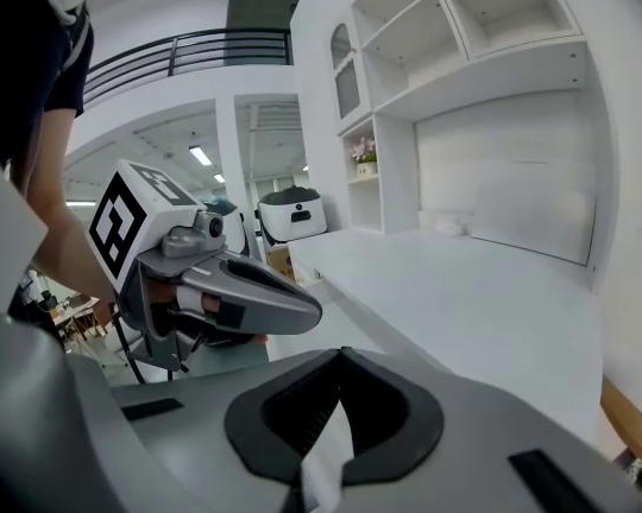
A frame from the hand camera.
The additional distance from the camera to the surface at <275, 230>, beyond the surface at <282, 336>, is 98.1 cm.
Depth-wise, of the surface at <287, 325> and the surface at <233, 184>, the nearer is the surface at <287, 325>.
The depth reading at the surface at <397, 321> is 23.4 cm.
